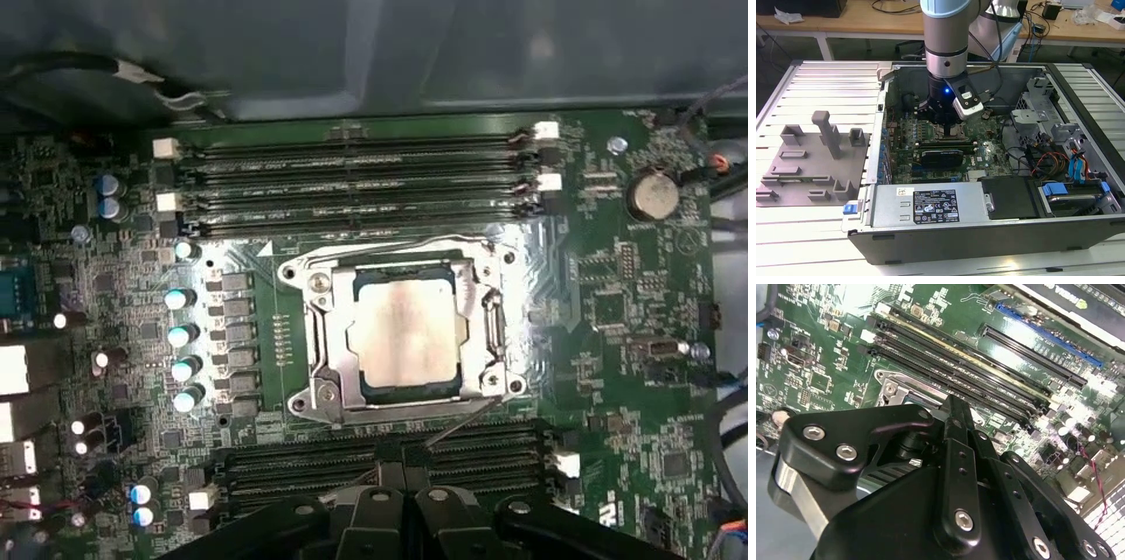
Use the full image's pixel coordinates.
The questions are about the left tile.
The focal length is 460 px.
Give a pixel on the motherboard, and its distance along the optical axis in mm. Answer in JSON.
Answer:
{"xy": [608, 316], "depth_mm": 207}

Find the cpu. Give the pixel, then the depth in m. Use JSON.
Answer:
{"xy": [403, 336], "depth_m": 0.191}

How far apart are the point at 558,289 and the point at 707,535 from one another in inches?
5.42

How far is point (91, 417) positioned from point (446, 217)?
0.167 metres

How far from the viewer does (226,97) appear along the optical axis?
0.177 m

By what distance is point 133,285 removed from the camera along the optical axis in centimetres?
19.0

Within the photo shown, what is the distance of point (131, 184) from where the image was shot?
18.9 cm

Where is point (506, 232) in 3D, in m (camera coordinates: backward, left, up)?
(-0.201, -0.058, 0.023)

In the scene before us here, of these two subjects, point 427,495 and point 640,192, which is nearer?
point 427,495

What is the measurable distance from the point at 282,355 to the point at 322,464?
0.049 meters

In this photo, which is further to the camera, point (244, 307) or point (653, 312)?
point (653, 312)

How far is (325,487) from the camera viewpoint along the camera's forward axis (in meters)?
0.194

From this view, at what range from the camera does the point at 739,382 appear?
18.9 cm

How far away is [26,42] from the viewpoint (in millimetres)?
124

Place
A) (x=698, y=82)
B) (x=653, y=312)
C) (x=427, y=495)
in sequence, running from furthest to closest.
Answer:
(x=653, y=312)
(x=698, y=82)
(x=427, y=495)

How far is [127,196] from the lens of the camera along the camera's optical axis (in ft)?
0.619

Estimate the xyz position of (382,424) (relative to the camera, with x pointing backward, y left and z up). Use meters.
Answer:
(-0.199, -0.004, -0.060)

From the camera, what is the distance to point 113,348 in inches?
7.35

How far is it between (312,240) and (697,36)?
15.0 cm
